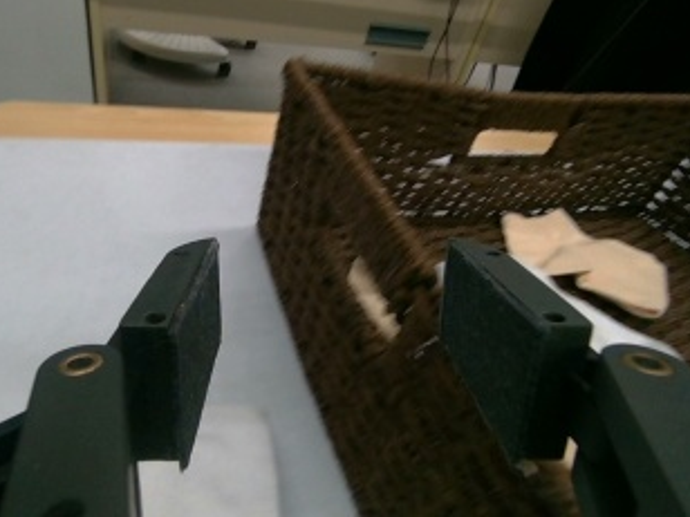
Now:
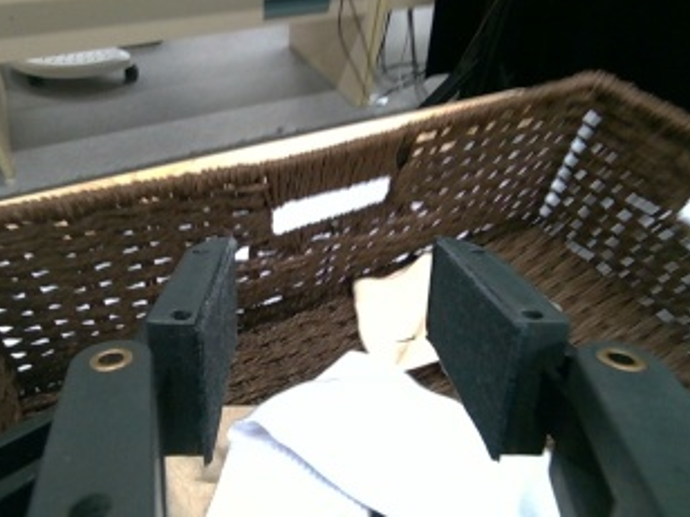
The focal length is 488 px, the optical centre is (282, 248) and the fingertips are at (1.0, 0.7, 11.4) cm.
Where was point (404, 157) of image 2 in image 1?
[573, 121]
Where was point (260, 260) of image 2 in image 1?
[456, 169]
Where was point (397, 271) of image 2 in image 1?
[535, 217]
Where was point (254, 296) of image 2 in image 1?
[436, 200]
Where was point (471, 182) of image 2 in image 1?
[610, 159]
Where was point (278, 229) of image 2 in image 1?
[473, 150]
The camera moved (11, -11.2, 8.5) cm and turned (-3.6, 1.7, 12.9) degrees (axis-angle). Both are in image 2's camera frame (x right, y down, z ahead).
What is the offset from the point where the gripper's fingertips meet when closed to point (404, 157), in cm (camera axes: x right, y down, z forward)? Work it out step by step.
Match in image 1: (573, 121)
Lens distortion: small
Corrected for the turn = (573, 121) rotated by (3.6, -1.7, -12.9) degrees = (521, 29)
Shift in y = 29 − 157 = -128 px
Pixels from centre = 29 − 248 = -219 px
Depth = (focal length × move down − pixels from centre × move ahead) ÷ shift = (488 × (-11.2) − (-219) × 8.5) ÷ (-128) = (-5465.6 − (-1861.5)) ÷ (-128) = -3604.1 ÷ (-128) = 28.2 cm
Right of the camera = (x − centre x) × depth ÷ focal length = (404 − 282) × 28.2 ÷ 488 = 7.0 cm
Down from the camera = (y − centre y) × depth ÷ focal length = (157 − 248) × 28.2 ÷ 488 = -5.3 cm
Offset = (right, down, depth) − fingertips = (7.0, -5.3, 28.2) − (1.0, 0.7, 11.4) = (6.0, -6.0, 16.8) cm
Would the fingertips close on that exact spot? no
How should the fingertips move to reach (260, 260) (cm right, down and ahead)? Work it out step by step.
Match in image 1: (456, 169)
Lens distortion: small
Corrected for the turn = (456, 169) rotated by (3.6, -1.7, -12.9) degrees = (417, 103)
Shift in x = 417 − 260 = 157 px
Pixels from centre = 417 − 282 = 135 px
Depth = (focal length × move right − pixels from centre × move ahead) ÷ shift = (488 × 11 − 135 × 8.5) ÷ 157 = (5368 − 1147.5) ÷ 157 = 4220.5 ÷ 157 = 26.9 cm
Right of the camera = (x − centre x) × depth ÷ focal length = (260 − 282) × 26.9 ÷ 488 = -1.2 cm
Down from the camera = (y − centre y) × depth ÷ focal length = (260 − 248) × 26.9 ÷ 488 = 0.7 cm
Offset = (right, down, depth) − fingertips = (-1.2, 0.7, 26.9) − (1.0, 0.7, 11.4) = (-2.2, 0.0, 15.5) cm
Would the fingertips close on that exact spot? no
